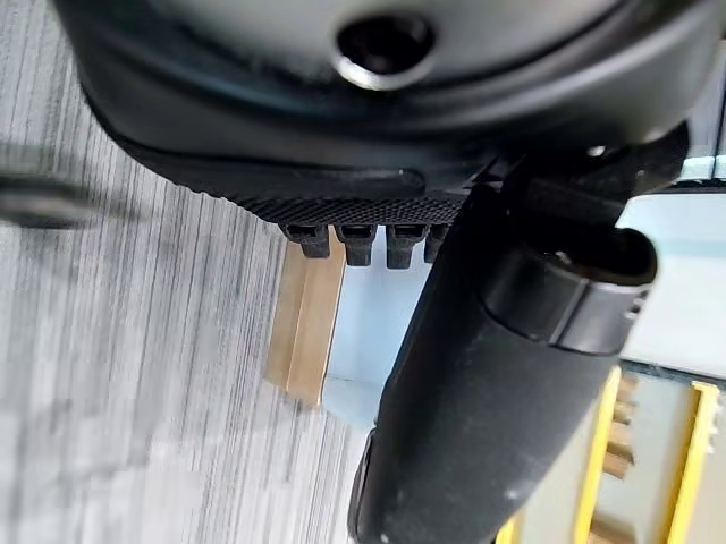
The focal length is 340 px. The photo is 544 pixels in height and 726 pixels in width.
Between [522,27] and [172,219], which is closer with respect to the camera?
[522,27]

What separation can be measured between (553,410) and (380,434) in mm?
40

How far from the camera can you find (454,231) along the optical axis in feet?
0.220

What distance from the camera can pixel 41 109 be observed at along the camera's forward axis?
43.7cm

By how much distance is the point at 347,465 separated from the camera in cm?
105.9

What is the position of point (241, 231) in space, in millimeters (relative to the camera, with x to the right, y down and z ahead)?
(-273, -109, 679)

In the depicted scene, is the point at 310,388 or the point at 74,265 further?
the point at 310,388

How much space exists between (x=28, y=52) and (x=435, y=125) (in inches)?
25.12

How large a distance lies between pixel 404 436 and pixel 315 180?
0.186ft

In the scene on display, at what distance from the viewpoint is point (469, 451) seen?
7.1cm

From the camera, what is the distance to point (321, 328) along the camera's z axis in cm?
69.6

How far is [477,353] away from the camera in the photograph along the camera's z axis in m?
0.063

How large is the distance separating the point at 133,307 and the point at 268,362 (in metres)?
0.296

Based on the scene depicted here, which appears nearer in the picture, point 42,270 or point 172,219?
point 42,270

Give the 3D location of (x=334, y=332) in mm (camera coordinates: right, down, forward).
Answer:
(-89, 89, 674)

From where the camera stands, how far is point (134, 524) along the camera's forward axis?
0.604 m

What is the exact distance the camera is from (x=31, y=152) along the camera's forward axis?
1.429 ft

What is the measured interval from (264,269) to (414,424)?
0.707 metres

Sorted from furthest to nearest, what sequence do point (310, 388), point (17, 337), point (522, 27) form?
point (310, 388) → point (17, 337) → point (522, 27)

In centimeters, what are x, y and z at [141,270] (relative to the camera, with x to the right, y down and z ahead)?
(-38.5, -2.7, 55.8)

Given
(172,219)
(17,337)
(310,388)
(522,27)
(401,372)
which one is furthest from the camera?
(310,388)

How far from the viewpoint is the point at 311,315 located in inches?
28.34

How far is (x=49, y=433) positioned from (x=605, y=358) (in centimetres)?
70.4
